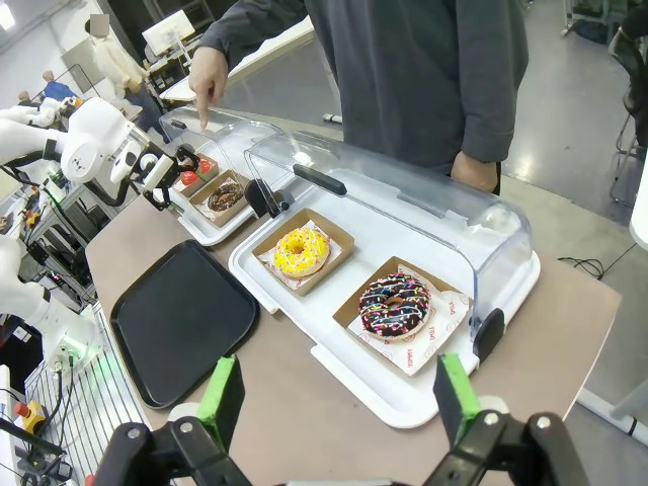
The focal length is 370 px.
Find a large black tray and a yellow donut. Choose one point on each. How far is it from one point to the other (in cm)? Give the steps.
Large black tray: at (185, 314), depth ≈ 63.6 cm
Yellow donut: at (302, 250), depth ≈ 59.9 cm
Offset in the image plane ≈ 24.9 cm
Depth offset = 63.6 - 59.9 = 3.7 cm
Total distance = sqrt(offset in the image plane^2 + depth offset^2) = sqrt(24.9^2 + 3.7^2) = 25.2 cm
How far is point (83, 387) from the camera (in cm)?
76.8
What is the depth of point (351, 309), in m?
0.502
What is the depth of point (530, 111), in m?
1.997
